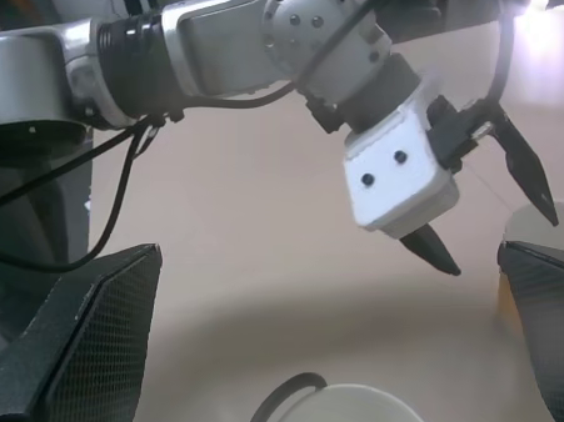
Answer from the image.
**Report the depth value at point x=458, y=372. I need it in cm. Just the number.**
34.5

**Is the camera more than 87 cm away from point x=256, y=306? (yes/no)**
no

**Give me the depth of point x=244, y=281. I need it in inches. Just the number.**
16.7

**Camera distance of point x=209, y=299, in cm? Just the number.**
41.3

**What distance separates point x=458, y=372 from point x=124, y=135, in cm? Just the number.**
28.1

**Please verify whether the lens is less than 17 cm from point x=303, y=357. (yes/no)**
no

